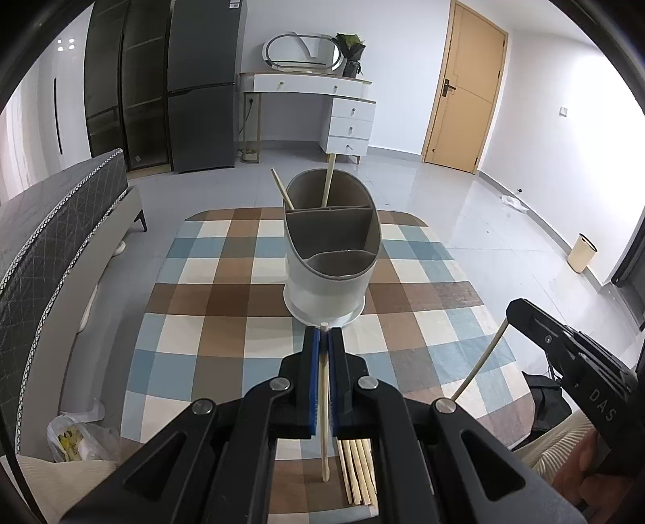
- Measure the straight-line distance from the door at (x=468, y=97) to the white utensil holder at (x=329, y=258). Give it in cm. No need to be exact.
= 299
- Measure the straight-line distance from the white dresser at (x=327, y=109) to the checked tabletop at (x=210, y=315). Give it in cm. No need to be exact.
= 185
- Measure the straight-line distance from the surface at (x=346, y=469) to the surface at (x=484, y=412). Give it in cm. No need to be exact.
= 20
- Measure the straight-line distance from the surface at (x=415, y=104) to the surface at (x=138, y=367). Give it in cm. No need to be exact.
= 275
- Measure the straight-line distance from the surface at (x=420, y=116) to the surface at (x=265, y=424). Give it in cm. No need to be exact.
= 278
